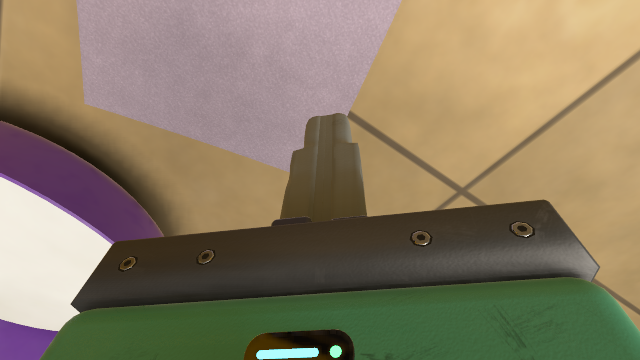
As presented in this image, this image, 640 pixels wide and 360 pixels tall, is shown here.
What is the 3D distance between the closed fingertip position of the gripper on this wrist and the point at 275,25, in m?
0.193

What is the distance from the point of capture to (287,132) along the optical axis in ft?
1.229

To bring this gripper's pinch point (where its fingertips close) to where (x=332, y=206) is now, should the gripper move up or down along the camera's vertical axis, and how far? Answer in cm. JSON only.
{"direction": "down", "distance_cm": 3.2}

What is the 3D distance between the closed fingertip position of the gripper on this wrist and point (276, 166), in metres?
0.248

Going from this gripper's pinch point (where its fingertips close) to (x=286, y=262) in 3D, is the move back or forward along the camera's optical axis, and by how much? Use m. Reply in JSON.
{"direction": "back", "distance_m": 0.091}

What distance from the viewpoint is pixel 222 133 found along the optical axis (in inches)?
14.94

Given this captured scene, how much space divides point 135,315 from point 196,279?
1.3 cm

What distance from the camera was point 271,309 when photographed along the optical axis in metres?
0.063

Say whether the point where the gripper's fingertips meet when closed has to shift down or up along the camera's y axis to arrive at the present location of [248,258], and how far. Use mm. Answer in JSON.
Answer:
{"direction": "down", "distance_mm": 42}

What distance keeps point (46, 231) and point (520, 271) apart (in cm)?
50.0

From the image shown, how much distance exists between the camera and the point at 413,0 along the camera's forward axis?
288mm

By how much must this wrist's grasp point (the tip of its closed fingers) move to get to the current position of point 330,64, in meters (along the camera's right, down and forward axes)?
(0.006, -0.092, 0.162)

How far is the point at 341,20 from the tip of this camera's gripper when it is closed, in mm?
185

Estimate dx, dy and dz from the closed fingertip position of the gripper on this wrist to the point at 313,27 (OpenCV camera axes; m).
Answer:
(-0.011, -0.119, 0.142)

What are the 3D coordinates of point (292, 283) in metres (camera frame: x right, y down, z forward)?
(-0.006, 0.022, 0.068)

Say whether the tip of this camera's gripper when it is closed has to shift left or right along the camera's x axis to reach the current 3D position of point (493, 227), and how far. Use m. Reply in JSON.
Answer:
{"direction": "right", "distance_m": 0.033}

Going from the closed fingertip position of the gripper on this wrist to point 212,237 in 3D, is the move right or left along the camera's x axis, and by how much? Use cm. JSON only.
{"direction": "left", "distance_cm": 3.2}

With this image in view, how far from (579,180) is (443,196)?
0.527 feet

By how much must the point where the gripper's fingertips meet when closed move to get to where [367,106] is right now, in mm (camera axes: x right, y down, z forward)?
(47, -56, 188)

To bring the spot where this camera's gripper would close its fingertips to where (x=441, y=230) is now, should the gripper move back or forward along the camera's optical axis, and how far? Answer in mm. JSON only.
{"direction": "back", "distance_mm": 91}
